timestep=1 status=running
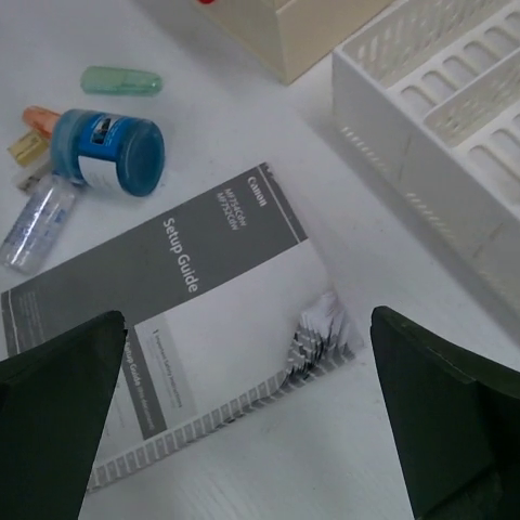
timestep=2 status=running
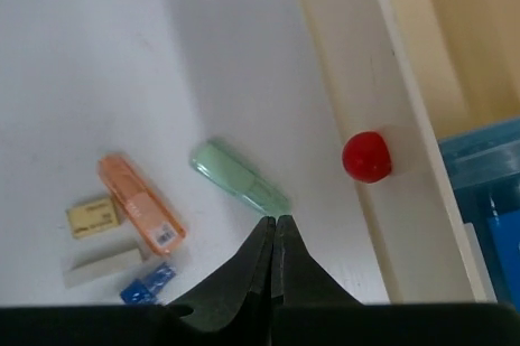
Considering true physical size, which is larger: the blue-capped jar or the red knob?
the blue-capped jar
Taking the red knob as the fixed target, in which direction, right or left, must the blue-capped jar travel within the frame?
left
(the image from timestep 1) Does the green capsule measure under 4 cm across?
yep
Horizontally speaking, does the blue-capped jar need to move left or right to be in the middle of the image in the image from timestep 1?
right
